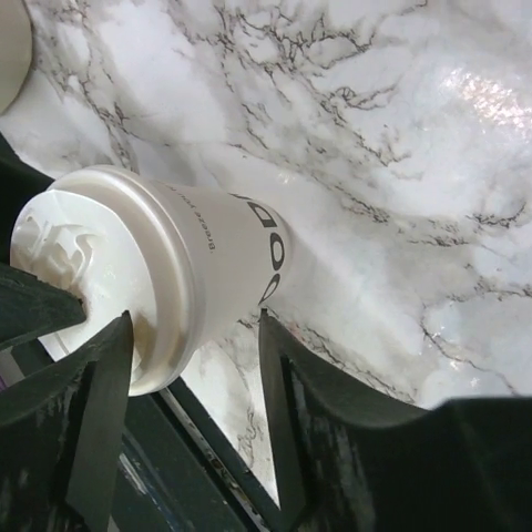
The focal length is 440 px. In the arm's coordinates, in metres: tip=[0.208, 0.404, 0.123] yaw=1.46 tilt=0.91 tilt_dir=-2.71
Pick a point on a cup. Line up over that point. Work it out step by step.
Cup: pixel (186, 257)
Going straight down, the gripper lands at: (195, 325)
Error right in the picture ≈ -0.002 m
Error up in the picture ≈ 0.023 m
Picture right, in the arm's axes = (cos(yaw), sin(yaw)) = (cos(1.46), sin(1.46)) = (0.111, 0.994)
Picture up, in the arm's axes = (-sin(yaw), cos(yaw)) = (-0.994, 0.111)
Move = error right × picture right + error up × picture up = -0.002 × (0.111, 0.994) + 0.023 × (-0.994, 0.111) = (-0.023, 0.001) m
Target = tip + move = (0.208, 0.404) + (-0.023, 0.001) = (0.185, 0.405) m
Distance to move = √((-0.023)² + 0.001²) = 0.023 m
Already lined up (within 0.02 m)? 0.023 ≥ 0.02, so no
